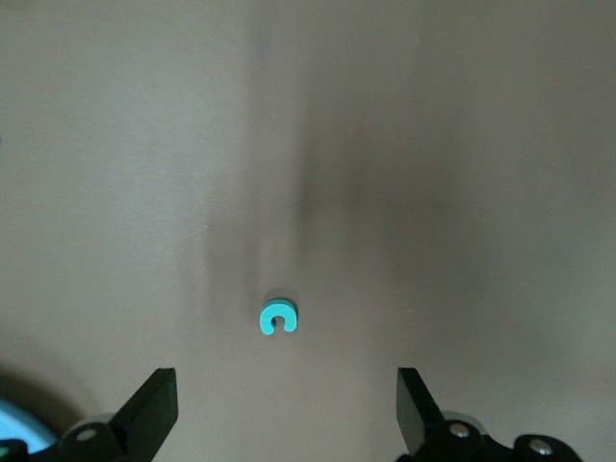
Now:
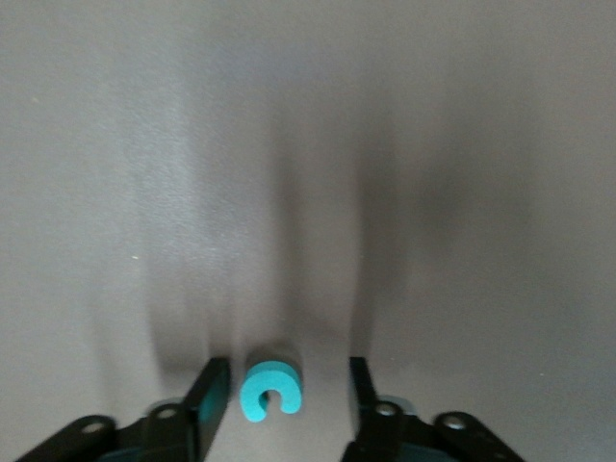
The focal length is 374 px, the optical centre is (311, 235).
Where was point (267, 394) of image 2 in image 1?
[276, 318]
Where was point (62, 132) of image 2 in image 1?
[174, 154]
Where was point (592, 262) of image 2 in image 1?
[472, 257]
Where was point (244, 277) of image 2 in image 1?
[271, 248]
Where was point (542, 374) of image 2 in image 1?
[438, 321]
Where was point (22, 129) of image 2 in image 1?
[152, 150]
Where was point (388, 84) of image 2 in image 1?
[365, 145]
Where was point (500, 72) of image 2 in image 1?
[429, 144]
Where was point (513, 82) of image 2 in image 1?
[436, 150]
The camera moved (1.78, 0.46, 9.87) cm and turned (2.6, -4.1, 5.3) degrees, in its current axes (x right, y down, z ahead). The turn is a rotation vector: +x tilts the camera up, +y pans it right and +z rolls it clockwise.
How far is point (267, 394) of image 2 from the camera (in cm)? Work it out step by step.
Match in image 1: (276, 318)
Lens distortion: small
With the camera's turn undone = (276, 318) rotated by (-2.6, 4.1, -5.3) degrees = (311, 337)
Disparity in y = 337 − 394 = -57 px
Pixels from centre = 337 − 235 = 102 px
Depth = (focal length × move down − pixels from centre × move ahead) ÷ disparity = (374 × 0.46 − 102 × 9.87) ÷ (-57) = (172.04 − 1006.74) ÷ (-57) = -834.7 ÷ (-57) = 14.6 cm
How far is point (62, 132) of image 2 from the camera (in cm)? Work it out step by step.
Match in image 1: (174, 154)
Lens distortion: small
With the camera's turn undone = (174, 154) rotated by (-2.6, 4.1, -5.3) degrees = (199, 185)
Disparity in x = 199 − 62 = 137 px
Pixels from centre = 199 − 311 = -112 px
Depth = (focal length × move right − pixels from centre × move ahead) ÷ disparity = (374 × 1.78 − (-112) × 9.87) ÷ 137 = (665.72 − (-1105.44)) ÷ 137 = 1771.16 ÷ 137 = 12.9 cm
